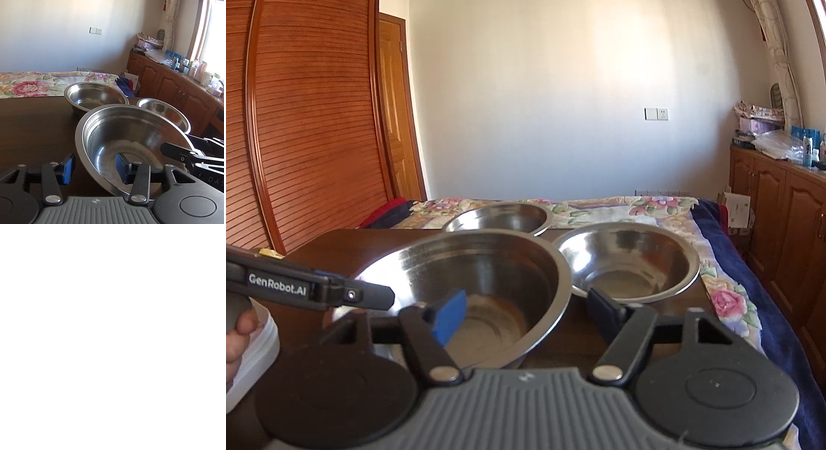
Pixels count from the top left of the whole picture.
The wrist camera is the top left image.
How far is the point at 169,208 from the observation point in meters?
0.049

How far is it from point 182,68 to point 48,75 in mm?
1353

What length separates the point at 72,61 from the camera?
177.3cm

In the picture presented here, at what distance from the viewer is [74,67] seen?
1.825 meters

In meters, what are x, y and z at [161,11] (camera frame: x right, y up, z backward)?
(0.798, 1.539, -1.736)

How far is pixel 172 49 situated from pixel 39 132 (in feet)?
6.388

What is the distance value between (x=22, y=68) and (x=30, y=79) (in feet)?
2.794

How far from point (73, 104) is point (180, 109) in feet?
4.027

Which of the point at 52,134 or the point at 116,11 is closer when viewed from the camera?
the point at 52,134

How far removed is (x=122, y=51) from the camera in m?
1.948

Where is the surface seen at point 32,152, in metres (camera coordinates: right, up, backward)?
(-0.111, -0.055, -0.175)

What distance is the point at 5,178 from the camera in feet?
0.209

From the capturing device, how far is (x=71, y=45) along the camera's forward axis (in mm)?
1656

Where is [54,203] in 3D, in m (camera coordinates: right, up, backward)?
(-0.024, -0.040, -0.050)

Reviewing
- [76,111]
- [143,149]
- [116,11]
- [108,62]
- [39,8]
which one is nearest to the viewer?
[143,149]

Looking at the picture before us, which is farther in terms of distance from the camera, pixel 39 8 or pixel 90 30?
pixel 90 30

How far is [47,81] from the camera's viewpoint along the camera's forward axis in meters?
0.967

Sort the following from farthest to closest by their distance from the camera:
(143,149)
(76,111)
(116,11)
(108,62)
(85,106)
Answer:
(108,62)
(116,11)
(85,106)
(76,111)
(143,149)

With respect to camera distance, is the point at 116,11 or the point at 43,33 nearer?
the point at 43,33

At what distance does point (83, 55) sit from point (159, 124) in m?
1.802

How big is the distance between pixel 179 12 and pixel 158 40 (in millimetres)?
544

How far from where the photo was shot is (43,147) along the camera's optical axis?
188mm

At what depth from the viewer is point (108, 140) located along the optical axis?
0.205m
